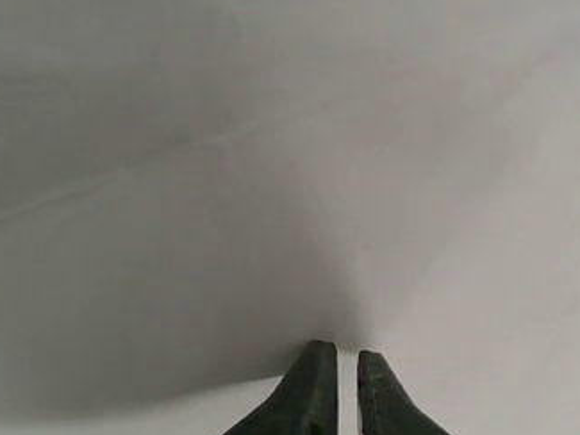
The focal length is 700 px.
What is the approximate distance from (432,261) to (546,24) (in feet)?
0.164

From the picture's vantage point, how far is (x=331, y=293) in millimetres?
134

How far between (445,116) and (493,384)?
0.259 ft

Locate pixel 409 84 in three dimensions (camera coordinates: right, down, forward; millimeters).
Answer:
(20, -22, 120)

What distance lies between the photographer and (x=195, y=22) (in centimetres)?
9.9

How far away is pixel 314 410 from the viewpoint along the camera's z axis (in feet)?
0.340

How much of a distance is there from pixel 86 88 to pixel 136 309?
0.038m

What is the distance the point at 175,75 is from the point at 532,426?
0.479ft

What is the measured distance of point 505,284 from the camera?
15.7 cm

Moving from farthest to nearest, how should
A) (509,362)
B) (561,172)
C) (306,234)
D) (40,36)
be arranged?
(509,362)
(561,172)
(306,234)
(40,36)

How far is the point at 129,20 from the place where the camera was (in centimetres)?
9.5

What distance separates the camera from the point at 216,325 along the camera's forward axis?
0.126 meters

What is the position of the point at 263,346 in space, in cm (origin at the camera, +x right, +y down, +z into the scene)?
(-0.5, 2.5, 13.3)

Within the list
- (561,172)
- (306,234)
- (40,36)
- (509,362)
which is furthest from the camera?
(509,362)

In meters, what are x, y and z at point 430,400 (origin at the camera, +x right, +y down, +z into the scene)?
(0.034, 0.044, 0.164)

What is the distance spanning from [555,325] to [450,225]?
0.181 feet

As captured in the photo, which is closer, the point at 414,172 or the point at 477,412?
the point at 414,172

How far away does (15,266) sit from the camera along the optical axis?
104mm

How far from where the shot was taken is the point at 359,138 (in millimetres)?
120

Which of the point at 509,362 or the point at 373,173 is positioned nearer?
the point at 373,173

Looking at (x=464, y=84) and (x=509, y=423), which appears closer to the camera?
(x=464, y=84)

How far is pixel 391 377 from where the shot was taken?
0.121m
